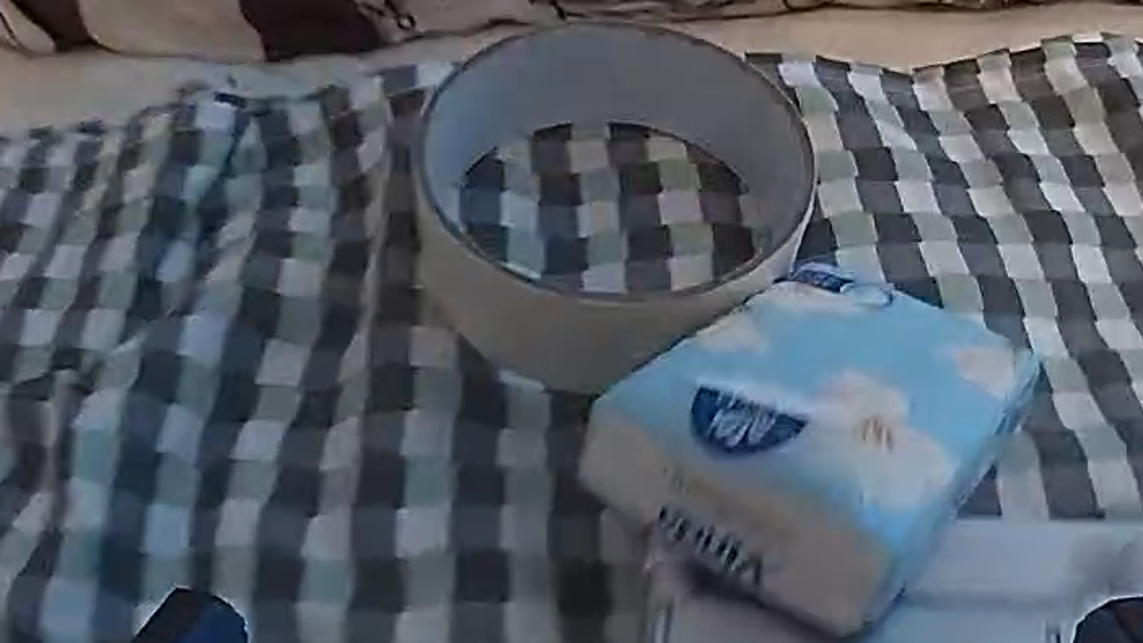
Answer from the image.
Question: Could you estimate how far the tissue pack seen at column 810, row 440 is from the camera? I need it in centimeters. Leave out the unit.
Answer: 14.1

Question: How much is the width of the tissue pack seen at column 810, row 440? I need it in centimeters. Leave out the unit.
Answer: 5.1

